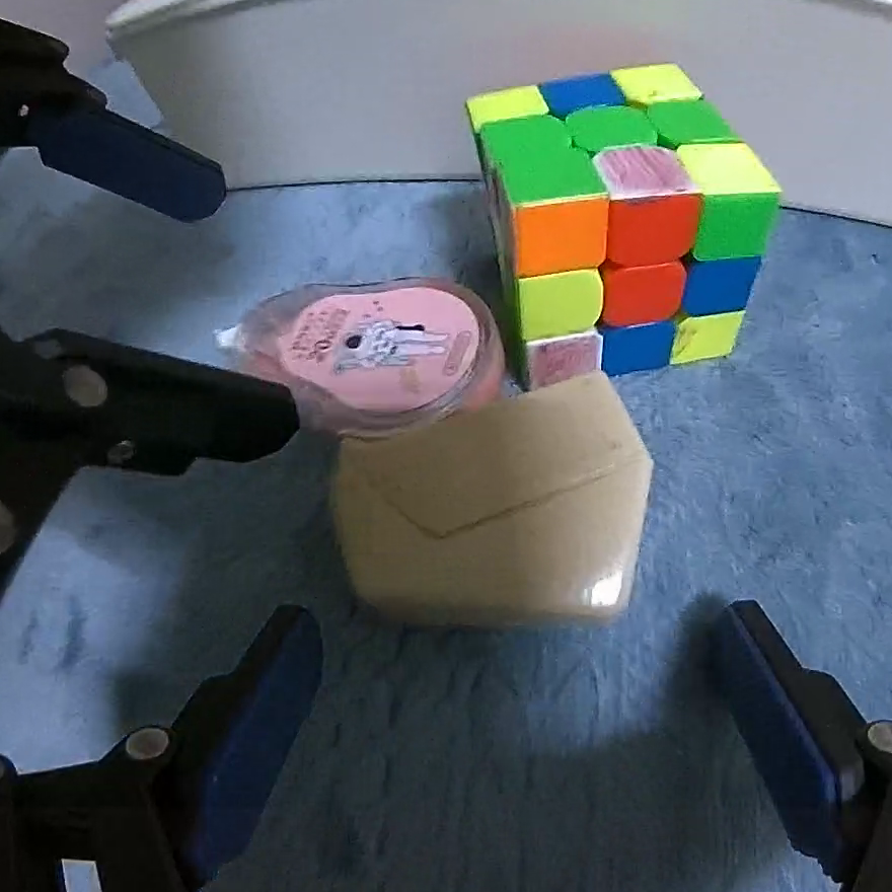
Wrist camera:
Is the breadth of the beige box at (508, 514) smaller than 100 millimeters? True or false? True
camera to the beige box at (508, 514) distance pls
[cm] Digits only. 10.7
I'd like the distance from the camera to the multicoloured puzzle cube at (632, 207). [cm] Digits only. 10.5
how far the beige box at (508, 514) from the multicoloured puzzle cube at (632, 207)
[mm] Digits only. 59
